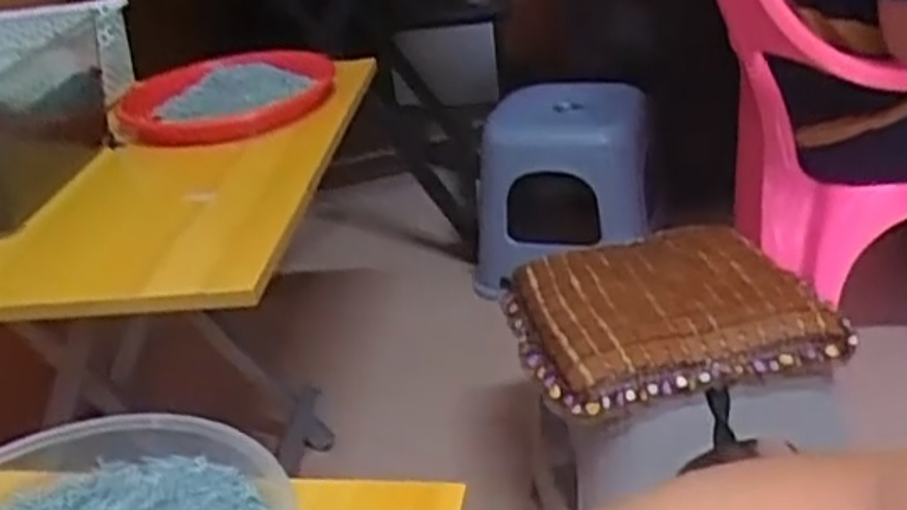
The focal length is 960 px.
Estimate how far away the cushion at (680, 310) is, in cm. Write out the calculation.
Edges: (520, 359), (813, 289)
Actual size ≈ 31.1 cm
Size in pixels = √((813 − 520)² + (359 − 289)²) = 301 px
Depth = focal length × actual size / size in pixels = 960 × 31.1 / 301 = 99.2 cm
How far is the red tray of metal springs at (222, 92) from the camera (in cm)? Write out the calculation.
Edges: (115, 121), (335, 77)
Actual size ≈ 26.4 cm
Size in pixels = √((335 − 115)² + (121 − 77)²) = 224 px
Depth = focal length × actual size / size in pixels = 960 × 26.4 / 224 = 113.1 cm
